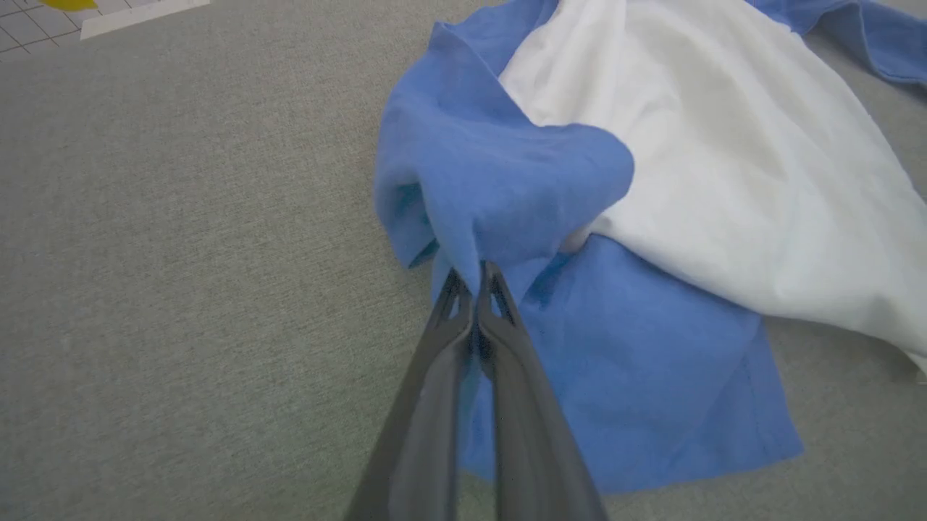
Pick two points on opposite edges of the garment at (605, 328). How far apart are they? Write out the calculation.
True span ≈ 23.7 cm
Edge pixels: (426, 52), (702, 477)
Span in pixels = √((702 - 426)² + (477 - 52)²) = 507 px
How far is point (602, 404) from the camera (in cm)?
13.2
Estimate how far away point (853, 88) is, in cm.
23.0
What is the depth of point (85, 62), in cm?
20.9
